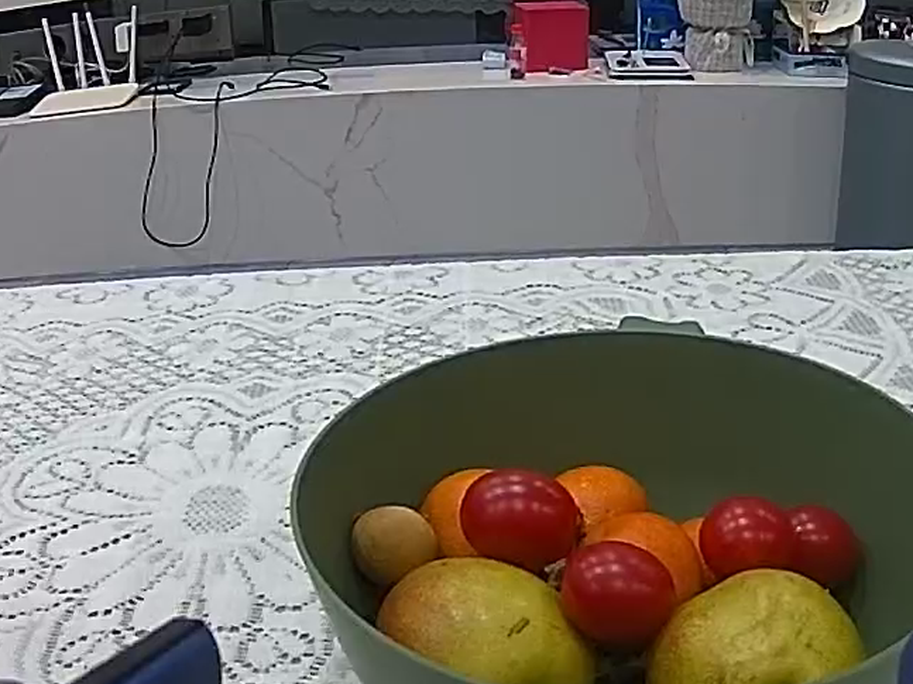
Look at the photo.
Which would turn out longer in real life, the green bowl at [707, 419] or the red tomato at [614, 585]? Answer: The green bowl.
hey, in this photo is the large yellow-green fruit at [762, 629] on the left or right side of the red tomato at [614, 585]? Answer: Right.
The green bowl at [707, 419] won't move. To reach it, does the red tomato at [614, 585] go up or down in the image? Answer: Up.
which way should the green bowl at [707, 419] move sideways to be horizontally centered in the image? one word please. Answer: Left.
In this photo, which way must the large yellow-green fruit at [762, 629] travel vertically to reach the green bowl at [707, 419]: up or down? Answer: Up.
